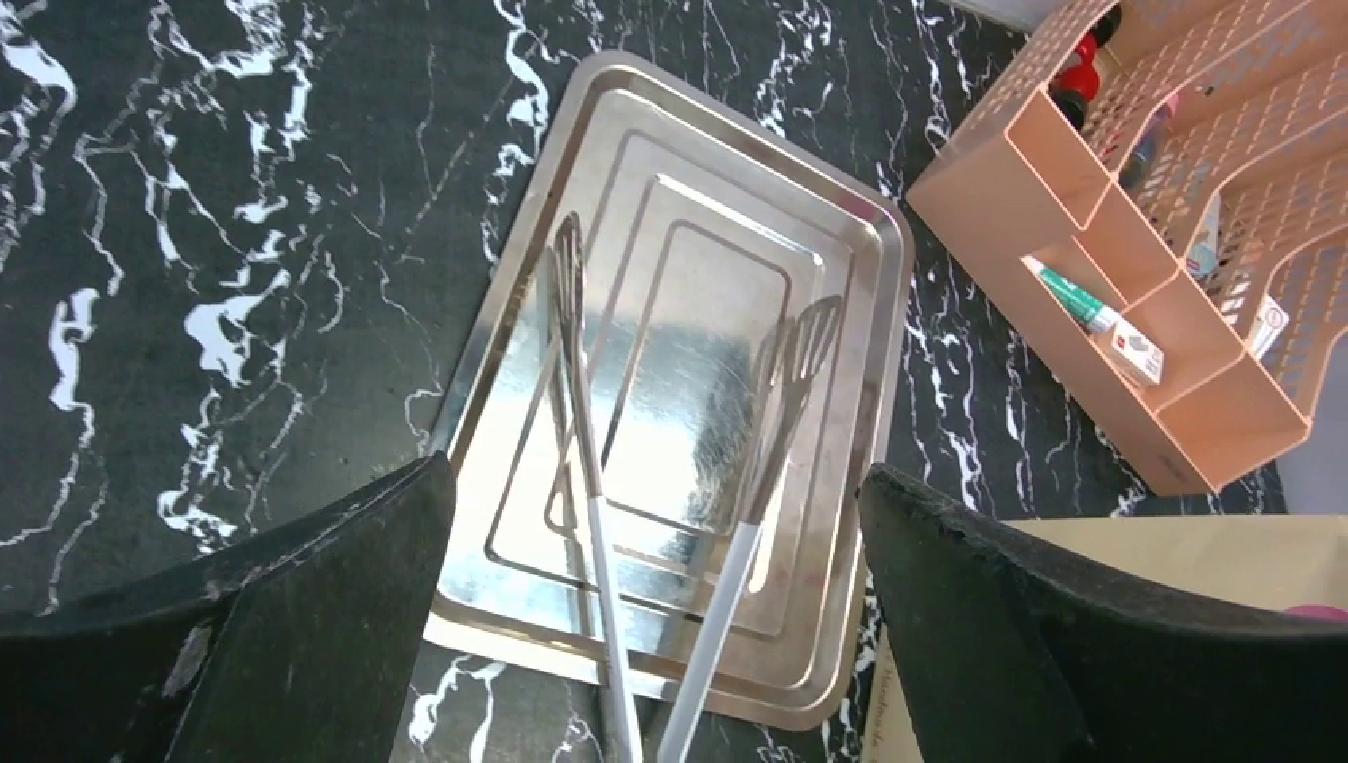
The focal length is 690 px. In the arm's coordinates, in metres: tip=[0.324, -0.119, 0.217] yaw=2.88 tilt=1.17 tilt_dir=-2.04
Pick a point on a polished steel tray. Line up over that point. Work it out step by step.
Polished steel tray: at (736, 231)
Where the gripper would land: (475, 521)
Gap right in the picture ≈ 0.148 m
Gap up in the picture ≈ 0.183 m
Picture right, in the arm's axes = (cos(yaw), sin(yaw)) = (cos(2.88), sin(2.88)) = (-0.966, 0.259)
Picture up, in the arm's axes = (-sin(yaw), cos(yaw)) = (-0.259, -0.966)
Move = gap right × picture right + gap up × picture up = 0.148 × (-0.966, 0.259) + 0.183 × (-0.259, -0.966) = (-0.190, -0.138) m
Goal = tip + move = (0.324, -0.119) + (-0.190, -0.138) = (0.134, -0.257) m
Distance to move = √((-0.190)² + (-0.138)²) = 0.235 m
Lined up before the move (within 0.02 m)? 0.235 ≥ 0.02, so no
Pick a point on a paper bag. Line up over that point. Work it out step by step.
Paper bag: at (1266, 563)
Where the gripper would land: (475, 521)
Gap right in the picture ≈ 0.255 m
Gap up in the picture ≈ -0.019 m
Picture right, in the arm's axes = (cos(yaw), sin(yaw)) = (cos(2.88), sin(2.88)) = (-0.966, 0.259)
Picture up, in the arm's axes = (-sin(yaw), cos(yaw)) = (-0.259, -0.966)
Move = gap right × picture right + gap up × picture up = 0.255 × (-0.966, 0.259) + (-0.019) × (-0.259, -0.966) = (-0.241, 0.084) m
Goal = tip + move = (0.324, -0.119) + (-0.241, 0.084) = (0.083, -0.035) m
Distance to move = √((-0.241)² + 0.084²) = 0.255 m
Lined up before the move (within 0.02 m)? 0.255 ≥ 0.02, so no
